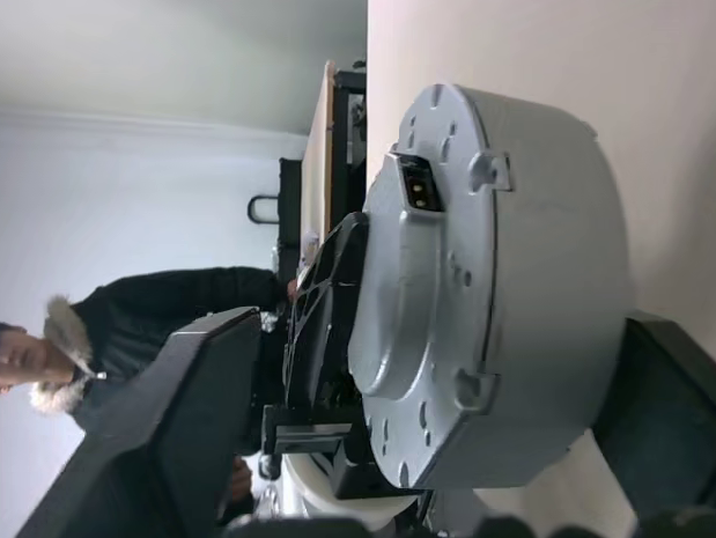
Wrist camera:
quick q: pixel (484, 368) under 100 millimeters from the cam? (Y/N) Y.
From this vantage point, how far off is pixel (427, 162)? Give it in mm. 98 millimeters.
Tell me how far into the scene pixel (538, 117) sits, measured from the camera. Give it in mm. 95 millimeters.
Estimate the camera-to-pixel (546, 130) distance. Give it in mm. 92 millimeters.
